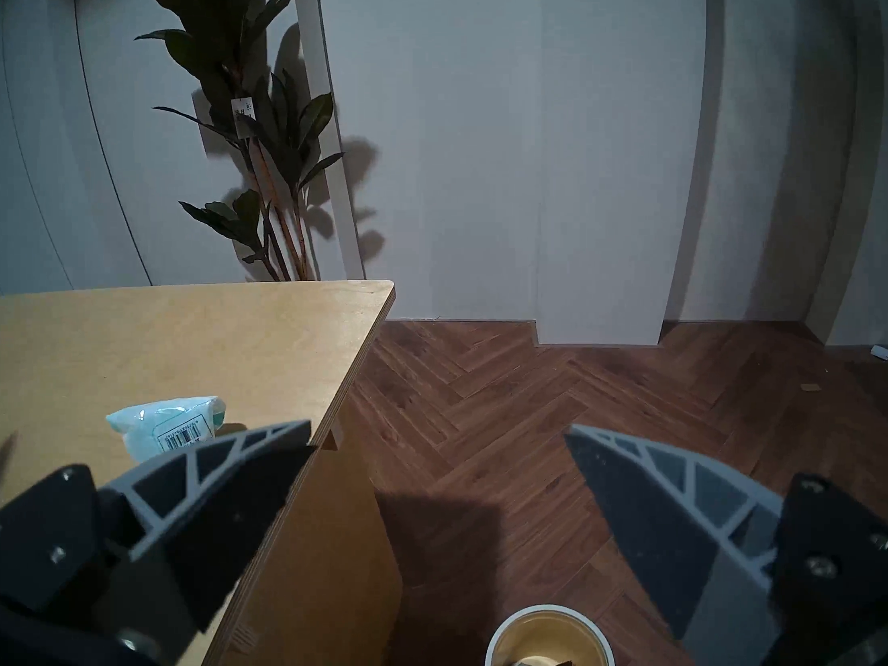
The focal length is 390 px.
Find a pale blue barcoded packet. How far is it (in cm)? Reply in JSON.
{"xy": [169, 423], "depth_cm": 25.9}
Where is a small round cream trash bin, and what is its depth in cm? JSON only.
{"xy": [548, 638], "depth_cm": 65.2}
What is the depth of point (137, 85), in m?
1.479
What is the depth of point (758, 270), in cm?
151.5
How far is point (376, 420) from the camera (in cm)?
133.7
